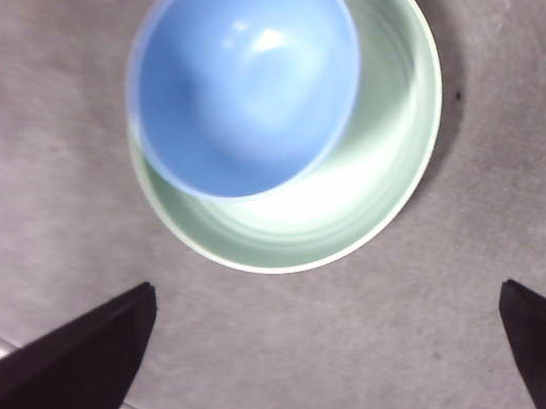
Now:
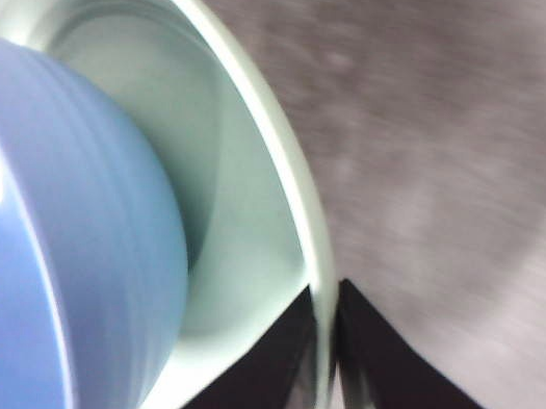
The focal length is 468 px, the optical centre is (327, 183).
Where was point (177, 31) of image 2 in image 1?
out of view
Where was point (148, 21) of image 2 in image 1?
out of view
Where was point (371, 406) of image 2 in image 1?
on the gripper
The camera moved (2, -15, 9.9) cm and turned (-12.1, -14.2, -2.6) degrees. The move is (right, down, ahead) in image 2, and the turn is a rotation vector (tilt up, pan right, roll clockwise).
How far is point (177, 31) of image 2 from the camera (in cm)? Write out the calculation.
In image 1: out of view, so can't triangulate
Estimated depth ~ 12.9 cm
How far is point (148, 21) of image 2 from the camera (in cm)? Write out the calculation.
In image 1: out of view, so can't triangulate
Estimated depth ~ 13.2 cm
